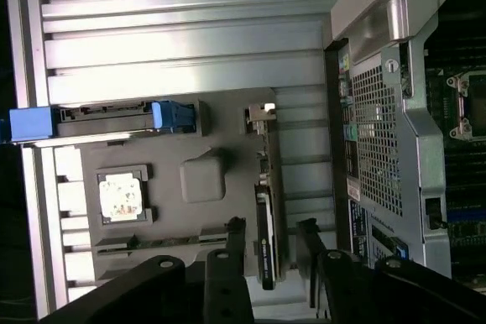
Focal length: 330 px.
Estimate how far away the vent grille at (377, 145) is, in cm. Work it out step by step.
Physical size: about 11.1 cm
Edges: (372, 69), (382, 206)
Size in pixels = sqrt((382 - 372)^2 + (206 - 69)^2) = 137 px
Distance from the camera = focal length * physical size / size in pixels = 330 * 11.1 / 137 = 26.7 cm
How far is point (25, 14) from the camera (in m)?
0.370
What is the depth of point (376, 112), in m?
0.265
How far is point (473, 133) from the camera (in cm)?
35.6
